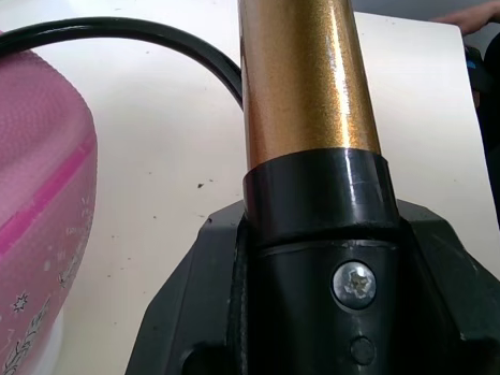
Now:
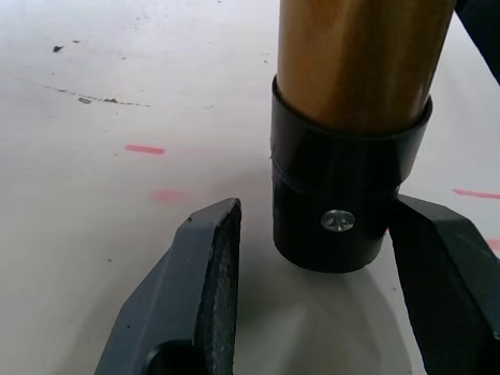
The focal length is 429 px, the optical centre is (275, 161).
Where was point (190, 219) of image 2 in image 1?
on the gripper
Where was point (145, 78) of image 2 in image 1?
hidden
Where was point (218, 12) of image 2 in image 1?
hidden
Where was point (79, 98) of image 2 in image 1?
hidden
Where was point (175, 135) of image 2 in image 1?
hidden
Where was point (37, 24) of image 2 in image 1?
[189, 180]
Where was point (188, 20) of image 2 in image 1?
hidden
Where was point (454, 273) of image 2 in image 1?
on the gripper
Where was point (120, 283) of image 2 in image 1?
hidden
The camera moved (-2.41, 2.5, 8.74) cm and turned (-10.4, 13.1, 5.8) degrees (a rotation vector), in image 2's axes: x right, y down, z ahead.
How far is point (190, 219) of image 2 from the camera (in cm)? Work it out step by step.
In image 1: it moves with the camera, so can't triangulate
Depth by eye ≈ 8.1 cm
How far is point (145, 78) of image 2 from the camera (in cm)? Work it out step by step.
In image 1: hidden, so can't triangulate
Depth by eye ≈ 14.8 cm
